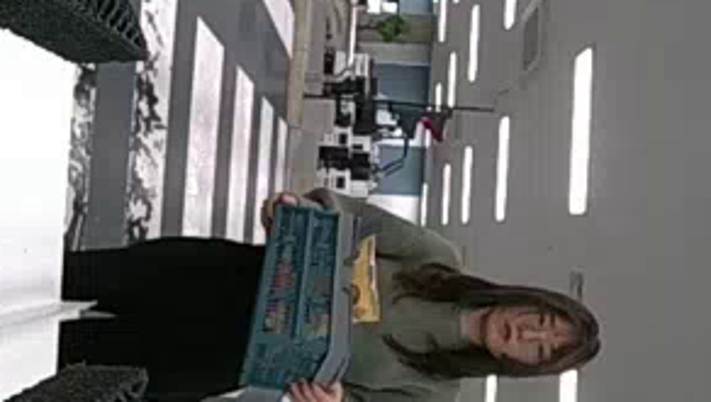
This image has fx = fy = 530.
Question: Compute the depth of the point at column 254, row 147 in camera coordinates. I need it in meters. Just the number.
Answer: 4.754

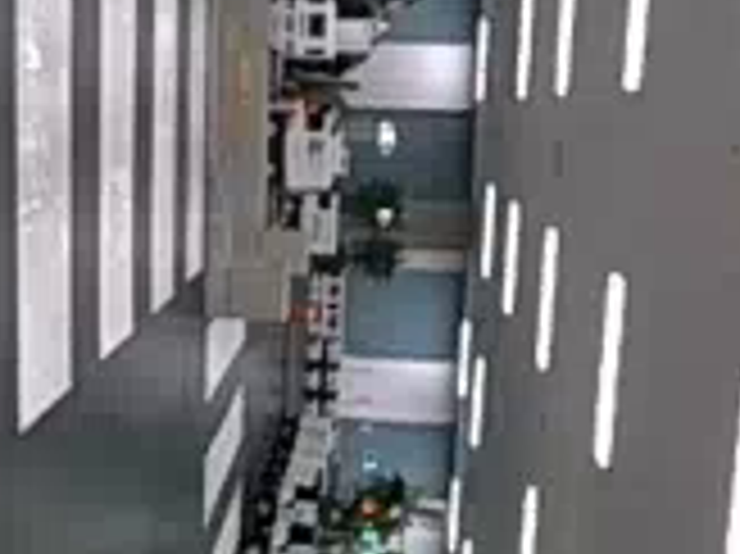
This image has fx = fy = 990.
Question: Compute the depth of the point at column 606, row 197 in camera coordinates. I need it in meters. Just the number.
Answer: 7.022

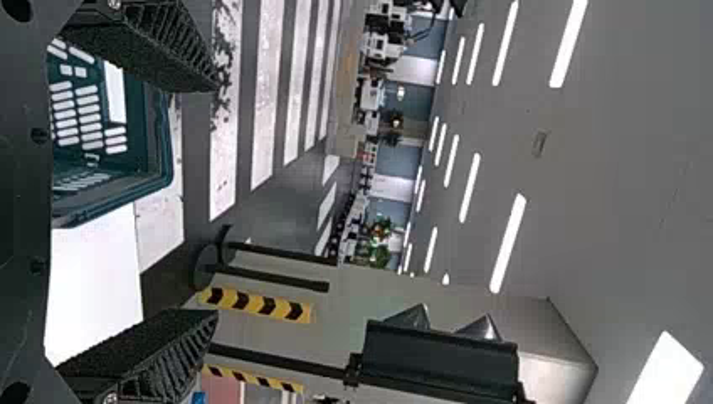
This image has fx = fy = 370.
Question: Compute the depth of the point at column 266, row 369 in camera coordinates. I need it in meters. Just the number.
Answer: 2.638

